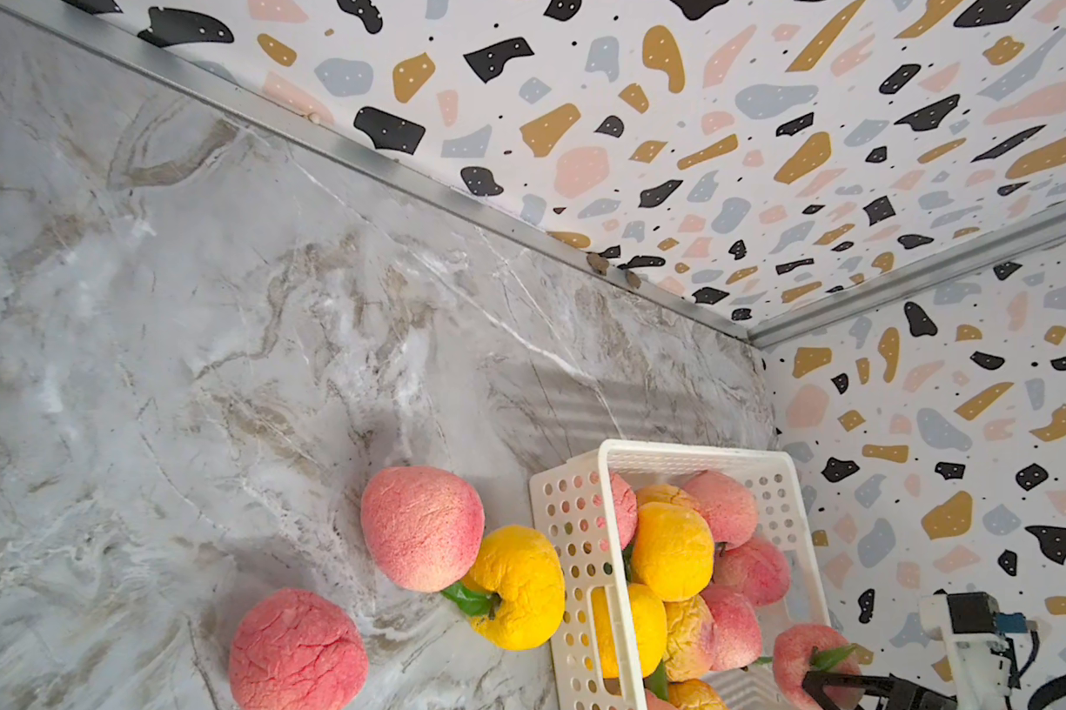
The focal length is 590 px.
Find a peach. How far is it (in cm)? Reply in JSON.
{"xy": [424, 512], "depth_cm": 32.0}
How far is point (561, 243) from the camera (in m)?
0.59
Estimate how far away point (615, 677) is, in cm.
40.1
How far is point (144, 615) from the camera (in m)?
0.28
